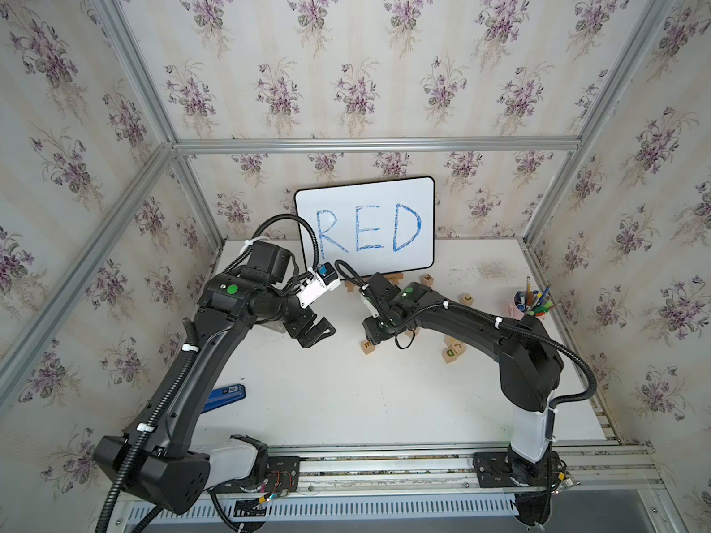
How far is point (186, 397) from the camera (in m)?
0.404
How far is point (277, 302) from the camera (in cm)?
56.9
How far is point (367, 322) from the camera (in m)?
0.794
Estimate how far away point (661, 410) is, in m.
0.750
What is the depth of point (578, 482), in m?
0.738
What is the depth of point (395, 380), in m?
0.898
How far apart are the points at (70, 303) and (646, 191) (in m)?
1.258
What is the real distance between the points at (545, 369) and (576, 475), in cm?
44.7
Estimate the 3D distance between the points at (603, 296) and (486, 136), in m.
0.570
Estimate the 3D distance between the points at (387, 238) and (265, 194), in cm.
44.8
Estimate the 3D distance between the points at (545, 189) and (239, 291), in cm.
107.2
